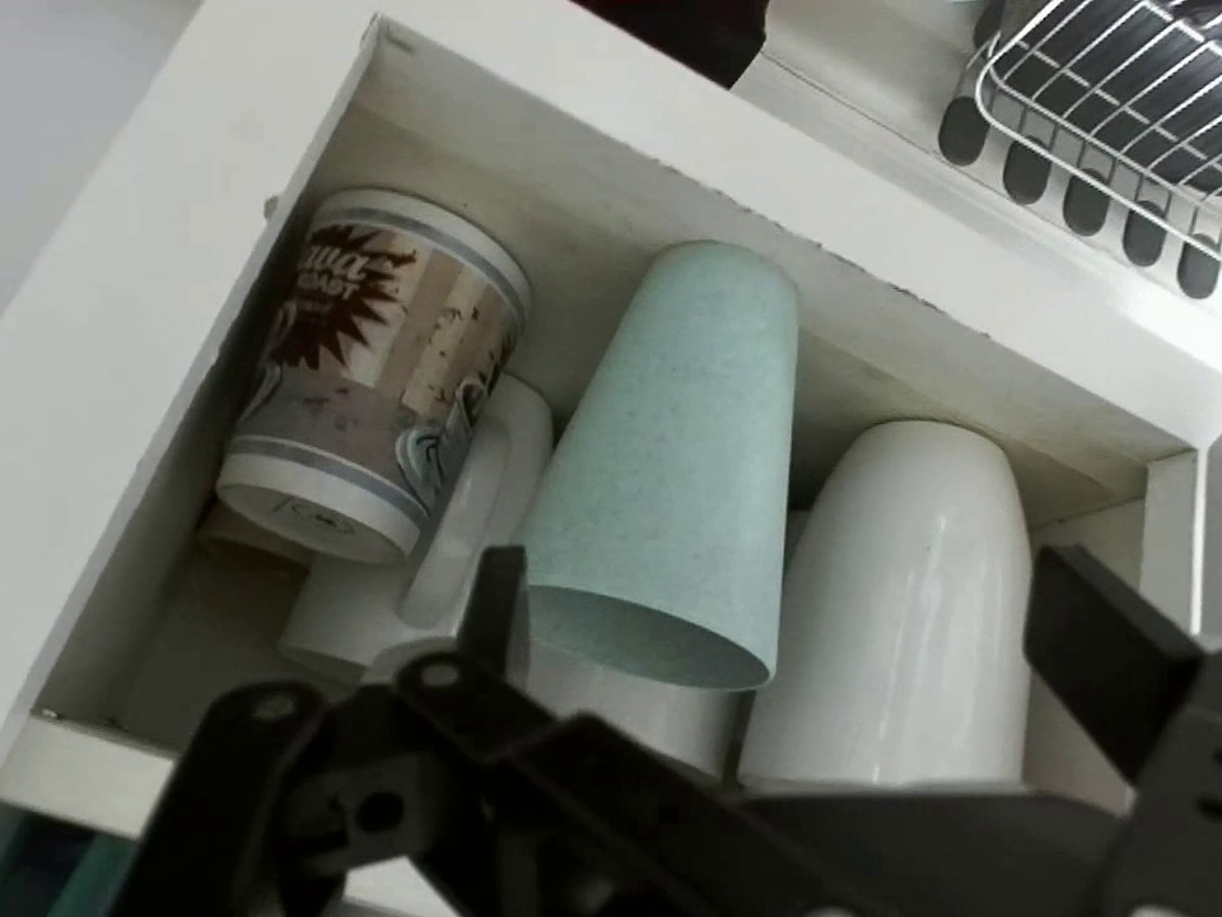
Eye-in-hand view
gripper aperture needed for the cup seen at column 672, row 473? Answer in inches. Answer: Approx. 2.8 in.
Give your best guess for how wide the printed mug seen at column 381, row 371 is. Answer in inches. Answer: Approx. 2.9 in.
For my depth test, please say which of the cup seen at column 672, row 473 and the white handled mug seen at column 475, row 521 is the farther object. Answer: The white handled mug.
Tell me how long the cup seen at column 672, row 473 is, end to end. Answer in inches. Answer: Approx. 5.4 in.
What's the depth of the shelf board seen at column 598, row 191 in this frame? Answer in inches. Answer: Approx. 11.7 in.
